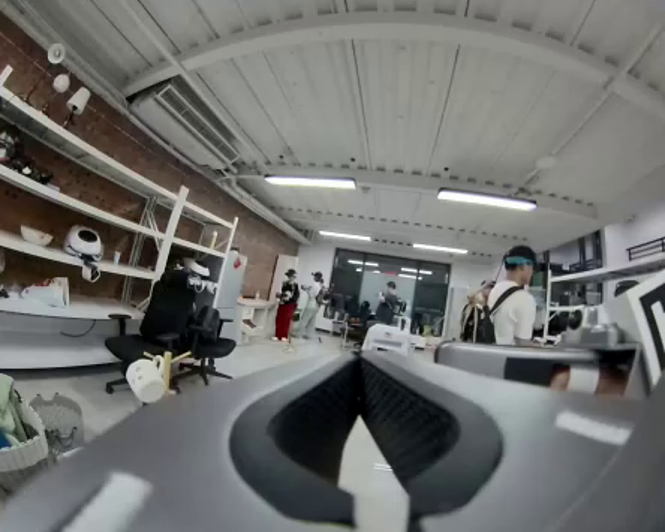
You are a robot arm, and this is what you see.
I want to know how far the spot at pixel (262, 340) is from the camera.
Maybe 422.2 centimeters.

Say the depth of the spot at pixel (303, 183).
The spot at pixel (303, 183) sits about 267.3 centimeters away.

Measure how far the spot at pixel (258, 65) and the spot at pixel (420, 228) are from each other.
Somewhere around 393.7 centimeters.

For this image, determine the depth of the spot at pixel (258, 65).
138.2 centimeters from the camera.

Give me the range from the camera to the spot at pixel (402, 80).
The depth is 131.2 centimeters.

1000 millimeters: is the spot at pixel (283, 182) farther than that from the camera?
yes

